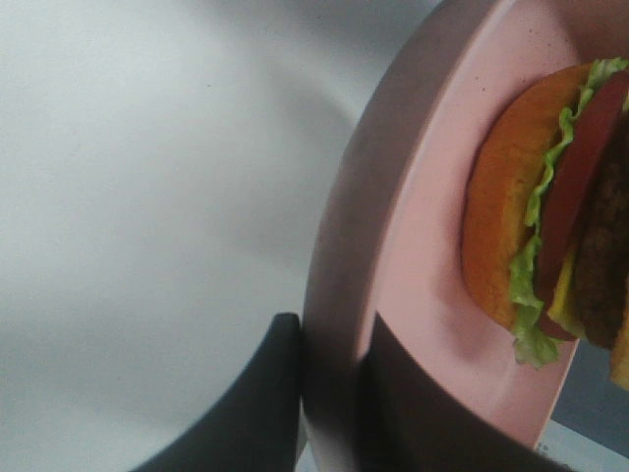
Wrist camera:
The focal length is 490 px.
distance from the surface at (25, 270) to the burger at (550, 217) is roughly 7.6 inches
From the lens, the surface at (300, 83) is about 10.4 inches away.
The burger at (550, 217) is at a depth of 5.8 inches.
